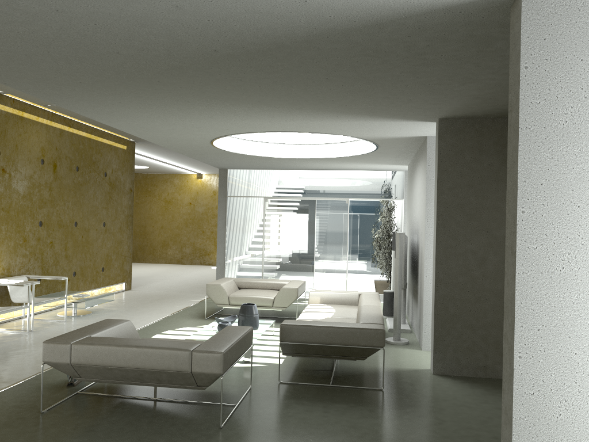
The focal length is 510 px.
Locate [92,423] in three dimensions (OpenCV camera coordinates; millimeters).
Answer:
(-1519, 1528, 3843)

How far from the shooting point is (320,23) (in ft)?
9.66

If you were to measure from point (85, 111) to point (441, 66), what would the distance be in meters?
3.79

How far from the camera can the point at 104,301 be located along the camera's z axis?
8.39m

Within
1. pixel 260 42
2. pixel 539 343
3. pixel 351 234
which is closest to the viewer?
pixel 539 343

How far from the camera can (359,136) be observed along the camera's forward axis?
21.5 ft

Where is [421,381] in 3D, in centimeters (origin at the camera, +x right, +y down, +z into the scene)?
(127, 161, 510)

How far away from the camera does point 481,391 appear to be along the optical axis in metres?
4.86

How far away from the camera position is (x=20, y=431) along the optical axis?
3668 mm

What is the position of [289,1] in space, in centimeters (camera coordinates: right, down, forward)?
(-3, -114, 266)

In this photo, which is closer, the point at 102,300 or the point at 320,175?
the point at 102,300

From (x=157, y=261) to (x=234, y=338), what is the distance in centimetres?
1502

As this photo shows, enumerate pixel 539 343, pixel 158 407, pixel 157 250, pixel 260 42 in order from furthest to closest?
pixel 157 250, pixel 158 407, pixel 260 42, pixel 539 343

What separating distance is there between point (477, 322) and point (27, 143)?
22.6ft

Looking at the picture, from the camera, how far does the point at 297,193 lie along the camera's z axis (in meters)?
10.7

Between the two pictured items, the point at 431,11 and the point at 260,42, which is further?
the point at 260,42

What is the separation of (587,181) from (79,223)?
28.5ft

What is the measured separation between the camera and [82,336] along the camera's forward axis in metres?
4.18

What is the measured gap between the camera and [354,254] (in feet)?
54.4

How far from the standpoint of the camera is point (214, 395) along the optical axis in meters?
4.54

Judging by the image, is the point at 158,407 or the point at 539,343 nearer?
the point at 539,343

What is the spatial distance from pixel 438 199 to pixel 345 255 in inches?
205

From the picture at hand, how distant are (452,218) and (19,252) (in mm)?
6307
